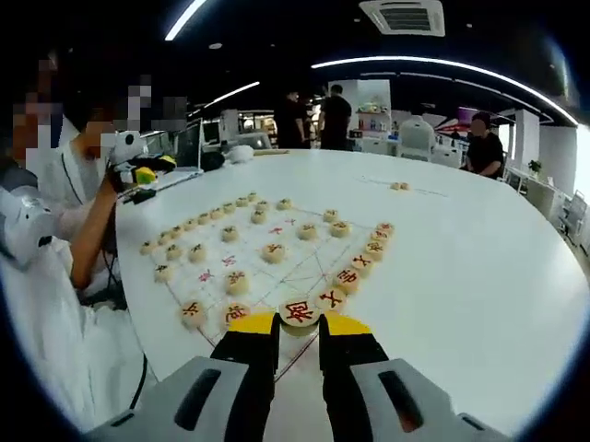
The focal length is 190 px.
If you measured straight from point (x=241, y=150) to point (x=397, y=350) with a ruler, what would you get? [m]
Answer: Roughly 1.022m in a straight line.
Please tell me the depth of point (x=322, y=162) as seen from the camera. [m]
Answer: Close to 0.773m.
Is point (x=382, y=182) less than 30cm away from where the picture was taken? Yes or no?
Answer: no
